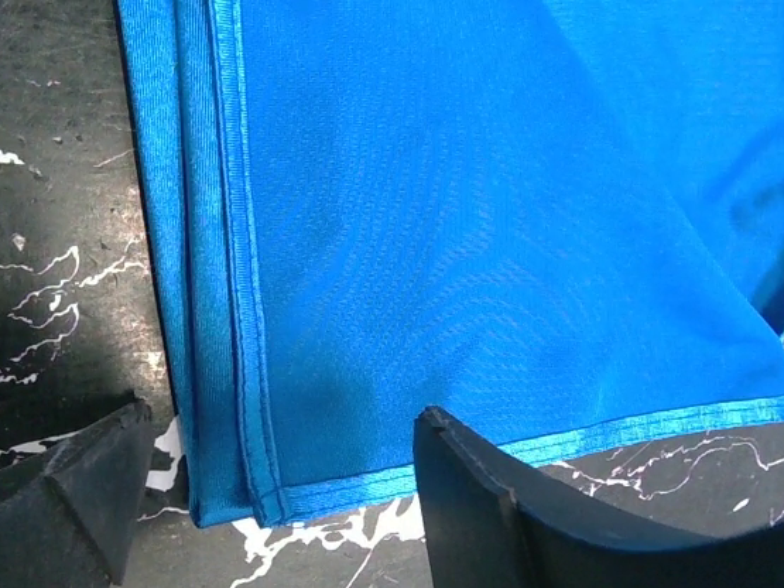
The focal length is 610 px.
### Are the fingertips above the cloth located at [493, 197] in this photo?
no

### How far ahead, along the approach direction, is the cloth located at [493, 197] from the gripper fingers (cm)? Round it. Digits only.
7

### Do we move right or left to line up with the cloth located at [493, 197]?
right

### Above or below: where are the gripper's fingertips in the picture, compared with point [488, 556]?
above

